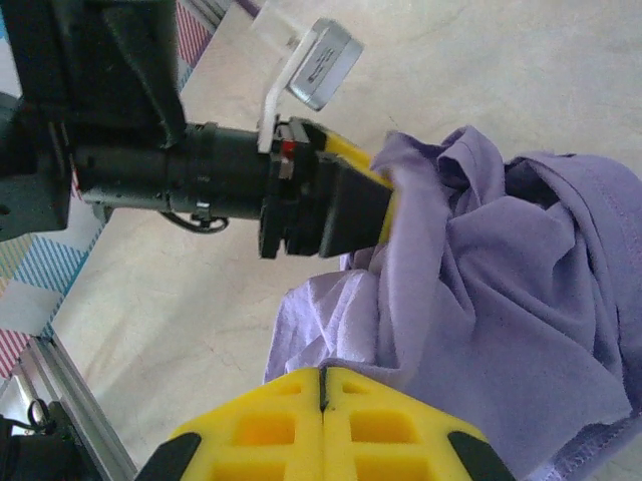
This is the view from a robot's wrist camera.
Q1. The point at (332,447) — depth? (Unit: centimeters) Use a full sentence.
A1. The camera sees the point at (332,447) at a depth of 6.0 cm.

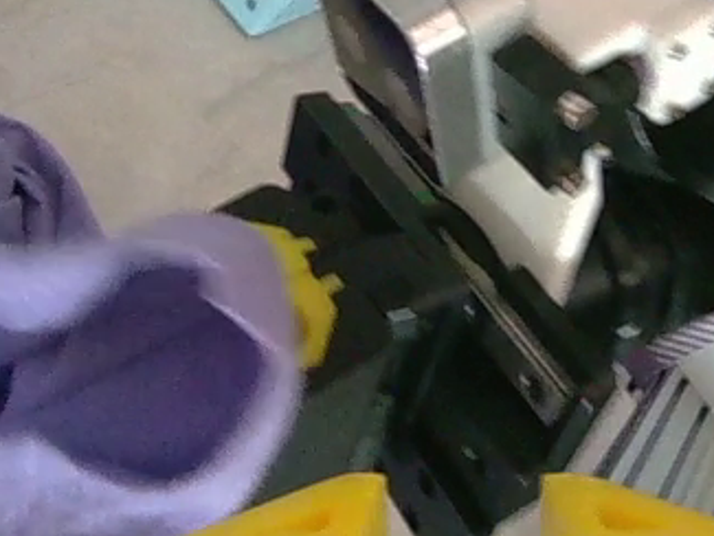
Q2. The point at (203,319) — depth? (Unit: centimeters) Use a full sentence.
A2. The camera sees the point at (203,319) at a depth of 16.6 cm.

